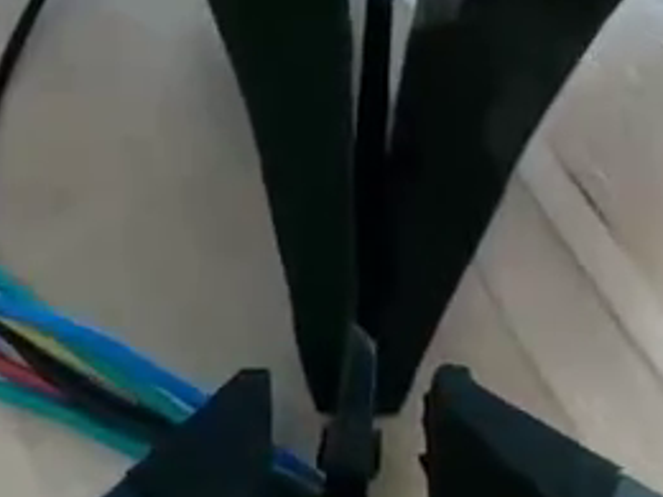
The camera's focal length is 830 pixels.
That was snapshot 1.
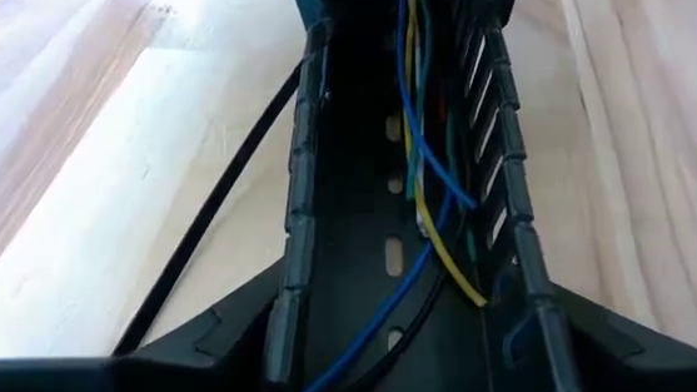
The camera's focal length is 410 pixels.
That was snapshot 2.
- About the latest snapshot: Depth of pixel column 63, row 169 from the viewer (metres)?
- Around 0.150m.
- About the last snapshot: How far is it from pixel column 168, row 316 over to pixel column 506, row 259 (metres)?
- 0.096m
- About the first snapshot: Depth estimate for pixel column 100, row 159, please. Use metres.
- About 0.129m from the camera.
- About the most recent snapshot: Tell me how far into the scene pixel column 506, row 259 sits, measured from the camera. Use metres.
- I'd estimate 0.089m.
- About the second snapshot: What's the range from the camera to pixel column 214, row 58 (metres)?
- The depth is 0.177m.
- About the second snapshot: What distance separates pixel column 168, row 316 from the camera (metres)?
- I'd say 0.120m.
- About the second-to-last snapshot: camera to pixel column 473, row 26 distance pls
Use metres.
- I'd say 0.086m.
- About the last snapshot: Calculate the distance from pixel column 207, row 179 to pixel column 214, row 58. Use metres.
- roughly 0.063m
